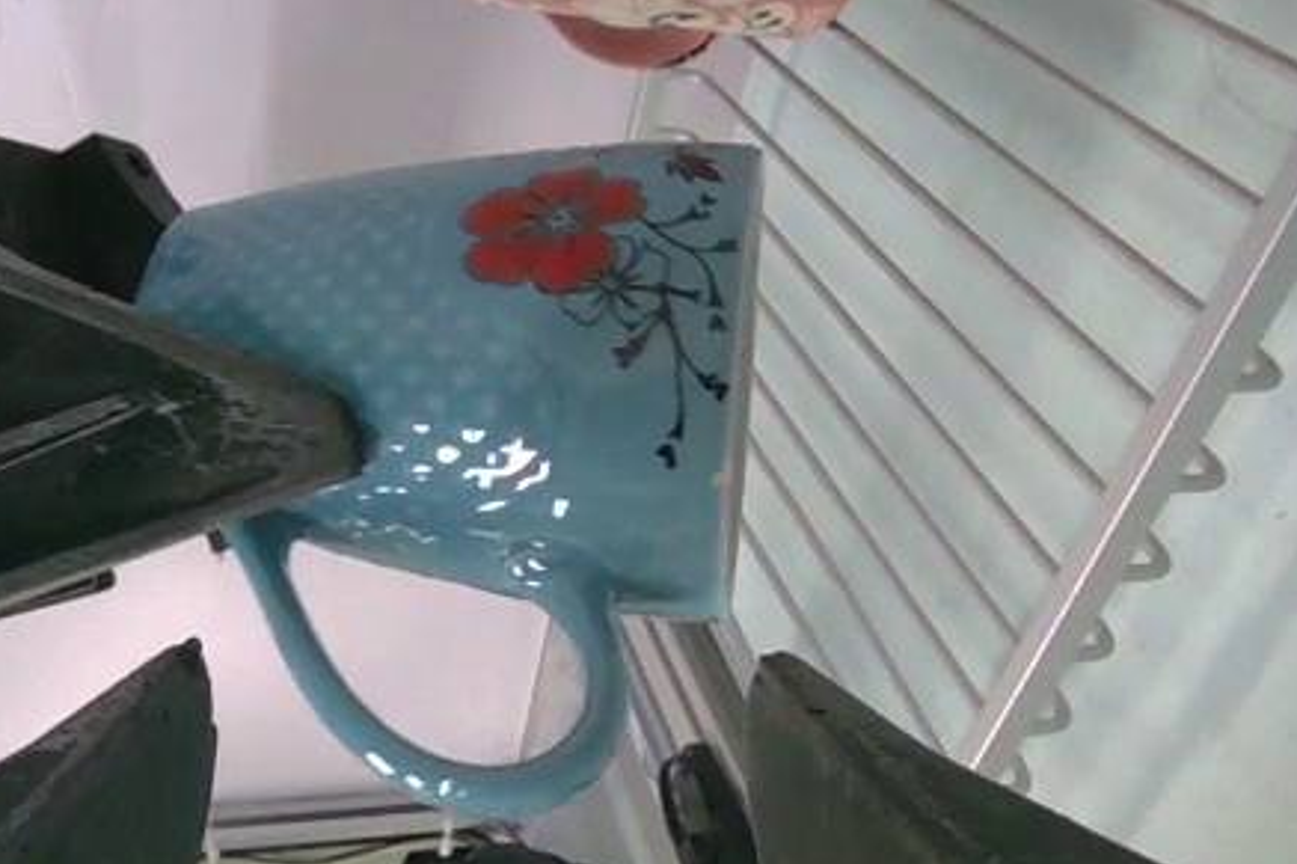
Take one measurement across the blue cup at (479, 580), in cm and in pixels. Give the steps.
True size ≈ 10.4 cm
Opposite edges: (442, 164), (501, 815)
Size in pixels = sqrt((501 - 442)^2 + (815 - 164)^2) = 654 px
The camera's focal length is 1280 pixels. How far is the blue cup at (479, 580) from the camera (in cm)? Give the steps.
Distance = focal length * true size / size in pixels = 1280 * 10.4 / 654 = 20.4 cm
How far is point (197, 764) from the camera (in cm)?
13.6
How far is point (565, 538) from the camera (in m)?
0.195
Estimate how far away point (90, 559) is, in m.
0.204
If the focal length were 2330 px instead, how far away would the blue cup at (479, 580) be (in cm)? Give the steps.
Distance = focal length * true size / size in pixels = 2330 * 10.4 / 654 = 37.1 cm
